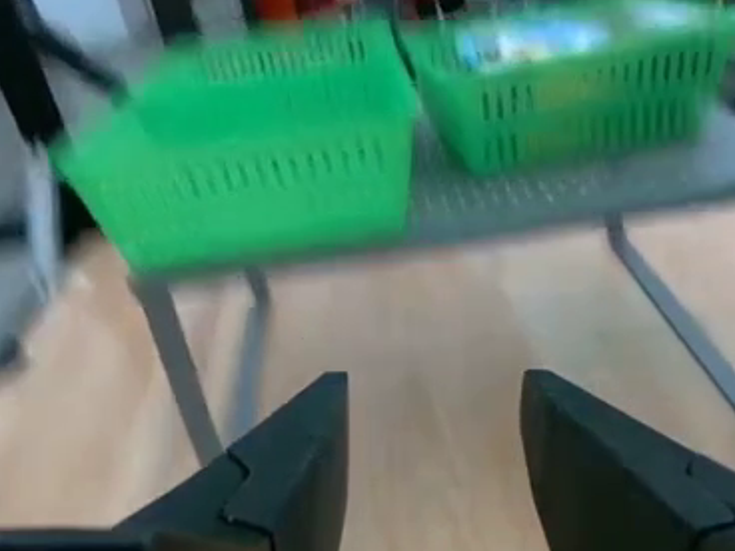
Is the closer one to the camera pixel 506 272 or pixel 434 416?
pixel 434 416

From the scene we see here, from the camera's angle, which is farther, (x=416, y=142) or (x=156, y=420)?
(x=156, y=420)

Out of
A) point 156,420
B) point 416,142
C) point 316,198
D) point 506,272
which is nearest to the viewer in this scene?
point 316,198

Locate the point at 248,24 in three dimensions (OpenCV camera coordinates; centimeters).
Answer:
(-45.0, -94.7, 243.9)

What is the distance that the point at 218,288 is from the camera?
587 millimetres

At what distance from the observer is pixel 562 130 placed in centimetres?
32.1

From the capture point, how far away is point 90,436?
0.439 metres

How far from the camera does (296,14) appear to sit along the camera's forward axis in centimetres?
236.0

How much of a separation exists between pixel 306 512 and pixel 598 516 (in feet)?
0.114

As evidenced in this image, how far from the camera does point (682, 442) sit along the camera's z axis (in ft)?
1.166

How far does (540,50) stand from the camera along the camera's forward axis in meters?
0.308

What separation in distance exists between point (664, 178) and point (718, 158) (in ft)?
0.107

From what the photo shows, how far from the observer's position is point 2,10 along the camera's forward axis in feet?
1.975

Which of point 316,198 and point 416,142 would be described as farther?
point 416,142

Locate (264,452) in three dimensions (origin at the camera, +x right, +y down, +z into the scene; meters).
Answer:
(-0.012, 0.020, 0.073)

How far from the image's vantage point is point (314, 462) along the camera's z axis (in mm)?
72

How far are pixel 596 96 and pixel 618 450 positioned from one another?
0.275 metres

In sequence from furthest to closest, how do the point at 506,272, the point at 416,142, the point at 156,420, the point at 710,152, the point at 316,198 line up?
the point at 506,272 > the point at 156,420 > the point at 416,142 > the point at 710,152 > the point at 316,198

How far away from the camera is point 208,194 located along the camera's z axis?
271 millimetres

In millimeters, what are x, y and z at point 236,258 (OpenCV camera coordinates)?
(-59, -8, 292)

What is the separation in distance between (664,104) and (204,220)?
0.232 m

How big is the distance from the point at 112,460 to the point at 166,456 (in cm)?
3.7

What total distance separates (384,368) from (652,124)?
0.763 feet
